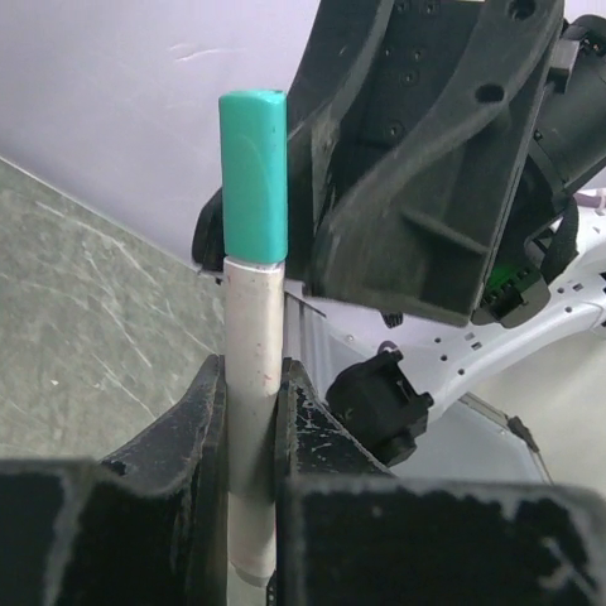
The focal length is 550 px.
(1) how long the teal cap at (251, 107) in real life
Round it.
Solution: Roughly 1 inch
